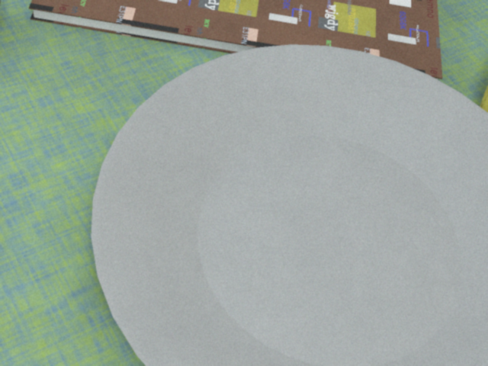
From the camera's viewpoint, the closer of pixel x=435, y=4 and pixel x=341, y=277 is pixel x=341, y=277.
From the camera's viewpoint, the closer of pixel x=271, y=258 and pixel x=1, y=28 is pixel x=271, y=258.
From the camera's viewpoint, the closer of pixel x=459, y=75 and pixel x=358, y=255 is pixel x=358, y=255.
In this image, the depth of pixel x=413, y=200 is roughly 15.4 inches.
